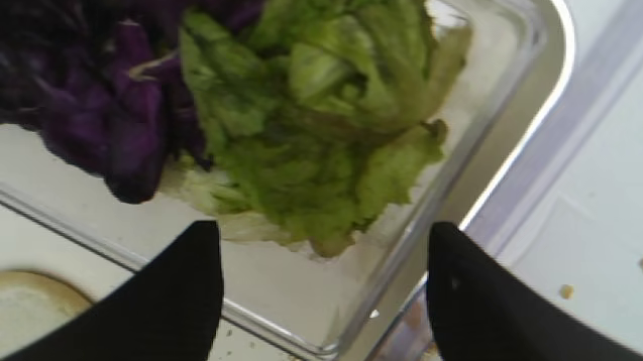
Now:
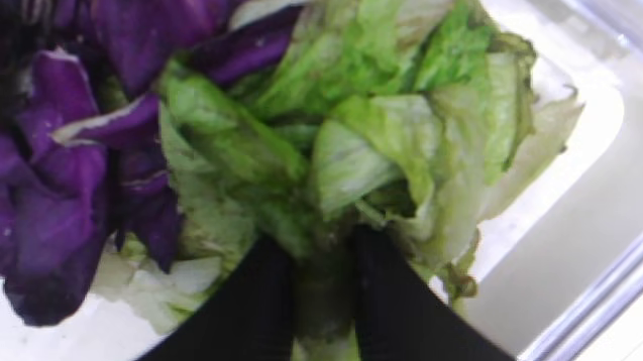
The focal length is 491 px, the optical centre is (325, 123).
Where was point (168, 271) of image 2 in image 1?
[208, 171]
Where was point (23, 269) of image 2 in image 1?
[115, 171]
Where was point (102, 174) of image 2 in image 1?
[159, 104]
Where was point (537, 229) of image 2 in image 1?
[470, 128]
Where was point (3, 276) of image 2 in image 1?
[104, 176]
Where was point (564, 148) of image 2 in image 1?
[464, 61]
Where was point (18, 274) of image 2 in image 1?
[113, 174]
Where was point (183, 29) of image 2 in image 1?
[198, 0]
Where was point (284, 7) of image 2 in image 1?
out of view
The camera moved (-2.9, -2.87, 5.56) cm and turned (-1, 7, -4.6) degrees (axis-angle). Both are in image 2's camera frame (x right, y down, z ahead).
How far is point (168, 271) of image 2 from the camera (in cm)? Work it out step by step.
In image 1: (208, 171)
Lens distortion: small
With the camera's turn undone = (208, 171) rotated by (1, -7, 4.6) degrees = (139, 152)
Disparity in y = 152 − 271 = -119 px
Pixels from centre = 152 − 123 = 29 px
Depth = (focal length × move down − pixels from centre × move ahead) ÷ disparity = (491 × (-2.87) − 29 × 5.56) ÷ (-119) = (-1409.17 − 161.24) ÷ (-119) = -1570.41 ÷ (-119) = 13.2 cm
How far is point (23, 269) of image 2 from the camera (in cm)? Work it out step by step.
In image 1: (115, 171)
Lens distortion: small
With the camera's turn undone = (115, 171) rotated by (1, -7, 4.6) degrees = (37, 145)
Disparity in y = 145 − 269 = -124 px
Pixels from centre = 145 − 123 = 22 px
Depth = (focal length × move down − pixels from centre × move ahead) ÷ disparity = (491 × (-2.87) − 22 × 5.56) ÷ (-124) = (-1409.17 − 122.32) ÷ (-124) = -1531.49 ÷ (-124) = 12.4 cm
